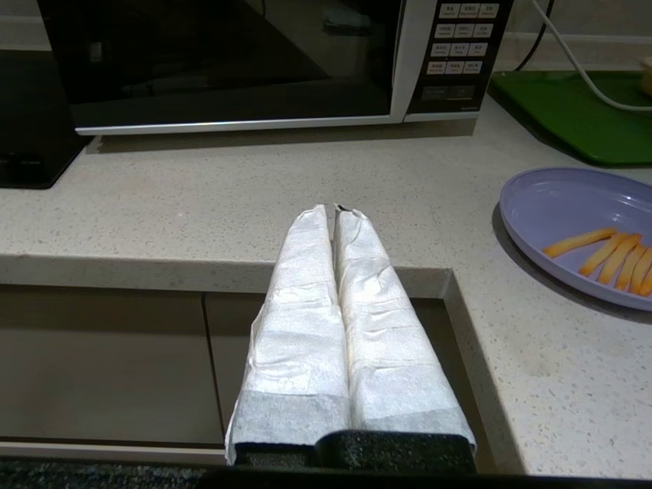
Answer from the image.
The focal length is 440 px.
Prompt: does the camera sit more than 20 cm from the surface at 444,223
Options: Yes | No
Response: Yes

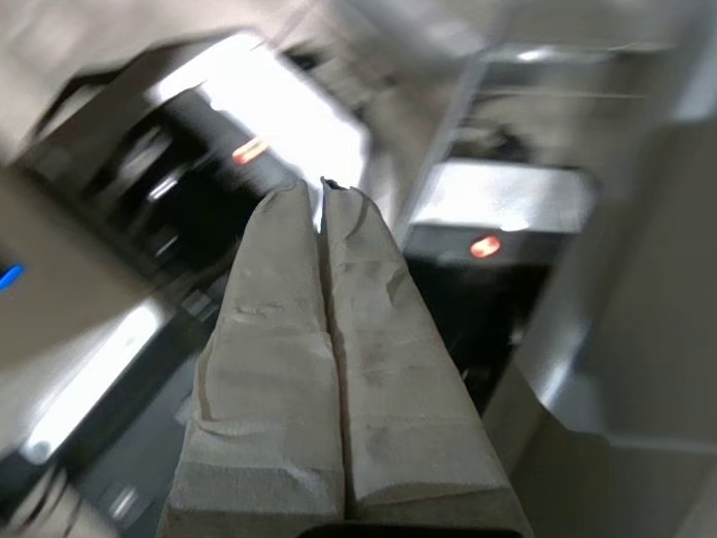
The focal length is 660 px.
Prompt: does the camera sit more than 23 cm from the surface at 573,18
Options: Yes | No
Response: Yes

